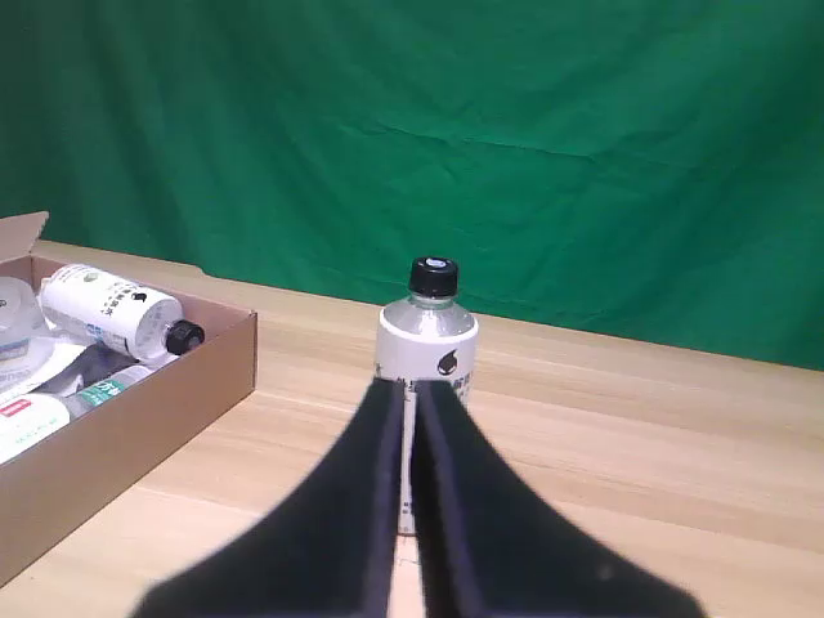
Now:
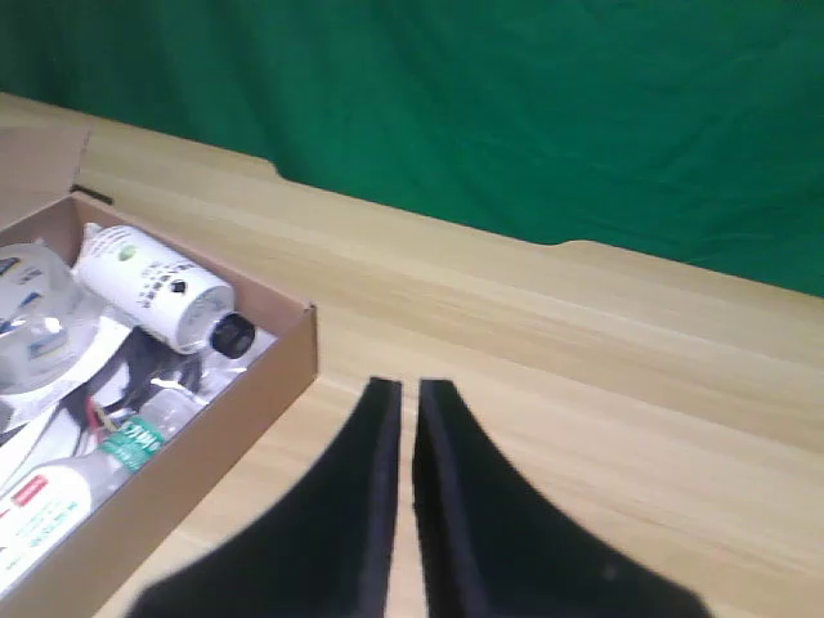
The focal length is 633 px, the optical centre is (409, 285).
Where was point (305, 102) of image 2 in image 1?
[221, 252]
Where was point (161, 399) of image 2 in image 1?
[128, 371]
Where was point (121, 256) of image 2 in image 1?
[86, 279]
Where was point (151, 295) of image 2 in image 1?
[114, 304]
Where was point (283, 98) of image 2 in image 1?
[201, 250]
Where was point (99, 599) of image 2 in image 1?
[61, 527]
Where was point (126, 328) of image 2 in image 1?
[81, 347]
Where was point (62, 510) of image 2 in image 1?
[44, 423]
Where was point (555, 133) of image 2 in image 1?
hidden
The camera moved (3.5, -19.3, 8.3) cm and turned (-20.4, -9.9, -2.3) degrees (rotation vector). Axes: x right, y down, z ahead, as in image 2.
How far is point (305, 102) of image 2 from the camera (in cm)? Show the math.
Match in image 1: (221, 252)
Lens distortion: small
With the camera's turn undone = (221, 252) rotated by (20.4, 9.9, 2.3) degrees = (331, 11)
Parallax in y = 11 − 102 = -91 px
Pixels from centre = 11 − 285 = -274 px
Depth = (focal length × move down − pixels from centre × move ahead) / parallax = (633 × (-19.3) − (-274) × 8.3) / (-91) = (-12216.9 − (-2274.2)) / (-91) = -9942.7 / (-91) = 109.3 cm
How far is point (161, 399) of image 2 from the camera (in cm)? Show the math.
Match in image 1: (128, 371)
Lens distortion: small
With the camera's turn undone = (128, 371) rotated by (20.4, 9.9, 2.3) degrees = (249, 135)
Parallax in y = 135 − 399 = -264 px
Pixels from centre = 135 − 285 = -150 px
Depth = (focal length × move down − pixels from centre × move ahead) / parallax = (633 × (-19.3) − (-150) × 8.3) / (-264) = (-12216.9 − (-1245)) / (-264) = -10971.9 / (-264) = 41.6 cm
